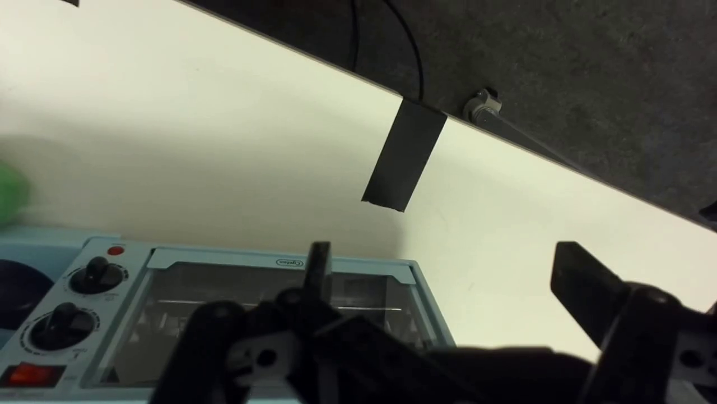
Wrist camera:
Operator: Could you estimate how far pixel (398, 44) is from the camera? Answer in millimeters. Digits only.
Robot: 1136
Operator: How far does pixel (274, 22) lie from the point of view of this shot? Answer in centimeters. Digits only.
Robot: 106.7
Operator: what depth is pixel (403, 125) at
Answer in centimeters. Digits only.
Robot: 39.9
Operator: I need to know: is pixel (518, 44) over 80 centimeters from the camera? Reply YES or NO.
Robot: YES.
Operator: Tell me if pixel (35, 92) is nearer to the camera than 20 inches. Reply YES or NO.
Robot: YES.
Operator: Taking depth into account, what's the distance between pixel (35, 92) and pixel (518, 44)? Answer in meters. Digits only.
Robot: 1.167
